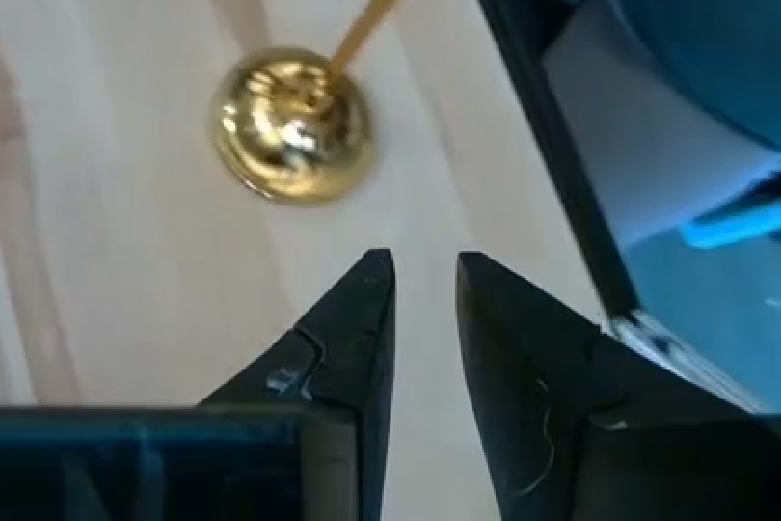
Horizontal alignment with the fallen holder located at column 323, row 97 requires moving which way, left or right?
left
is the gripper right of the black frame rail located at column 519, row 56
no
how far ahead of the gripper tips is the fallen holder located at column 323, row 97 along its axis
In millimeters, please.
156 millimeters
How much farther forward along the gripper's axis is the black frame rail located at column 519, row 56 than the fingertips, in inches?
8.9 inches
